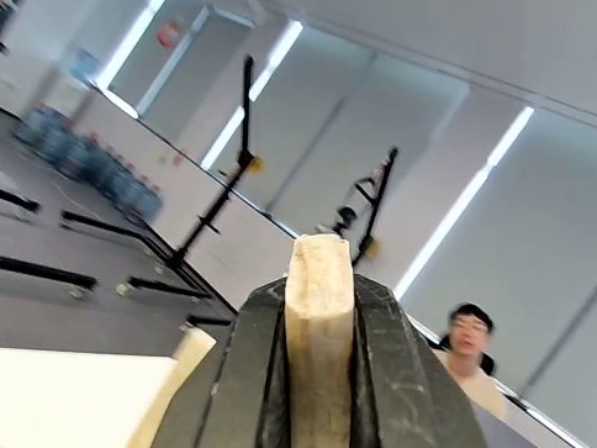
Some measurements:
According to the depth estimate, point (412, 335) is 67 millimeters from the camera.
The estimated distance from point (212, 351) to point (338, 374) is 25 millimeters.
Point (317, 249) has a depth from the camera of 87 millimeters.
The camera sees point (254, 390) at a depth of 59 millimeters.
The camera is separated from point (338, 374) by 71 millimeters.
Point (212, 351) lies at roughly 68 millimeters from the camera.
